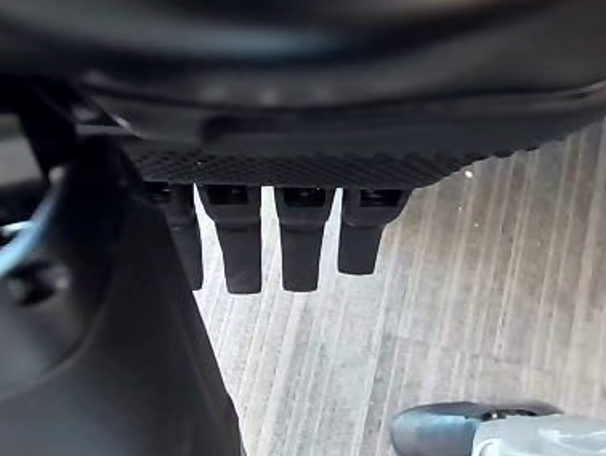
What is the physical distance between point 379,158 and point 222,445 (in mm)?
56

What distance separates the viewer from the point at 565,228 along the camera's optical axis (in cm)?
59.2

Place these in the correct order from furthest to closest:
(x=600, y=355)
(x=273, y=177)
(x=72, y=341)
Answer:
(x=600, y=355)
(x=273, y=177)
(x=72, y=341)

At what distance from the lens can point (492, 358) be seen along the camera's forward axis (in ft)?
1.898

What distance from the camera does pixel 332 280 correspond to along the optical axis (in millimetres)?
617

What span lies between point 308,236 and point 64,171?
0.103 meters

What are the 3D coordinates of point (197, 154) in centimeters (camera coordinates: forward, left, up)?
(7.8, 1.7, 1.2)

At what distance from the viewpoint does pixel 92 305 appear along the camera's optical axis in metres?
0.051

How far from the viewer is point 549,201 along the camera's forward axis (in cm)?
60.0

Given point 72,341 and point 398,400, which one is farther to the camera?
point 398,400

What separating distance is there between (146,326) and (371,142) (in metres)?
0.037

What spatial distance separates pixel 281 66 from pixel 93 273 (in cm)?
3.1

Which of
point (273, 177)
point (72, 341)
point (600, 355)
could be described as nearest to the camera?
point (72, 341)

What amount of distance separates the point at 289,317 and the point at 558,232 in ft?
1.139

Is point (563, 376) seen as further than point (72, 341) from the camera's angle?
Yes

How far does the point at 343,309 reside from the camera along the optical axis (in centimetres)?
61.2

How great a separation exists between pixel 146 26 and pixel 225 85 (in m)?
0.010

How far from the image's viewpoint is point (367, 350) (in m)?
0.599

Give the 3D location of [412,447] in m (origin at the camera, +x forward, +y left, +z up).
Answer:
(0.543, -0.124, -0.249)

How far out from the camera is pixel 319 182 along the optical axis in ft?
0.327

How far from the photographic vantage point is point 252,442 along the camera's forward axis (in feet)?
1.986

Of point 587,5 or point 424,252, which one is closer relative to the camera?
point 587,5

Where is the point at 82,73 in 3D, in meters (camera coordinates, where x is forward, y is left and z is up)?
(0.052, 0.024, 0.017)
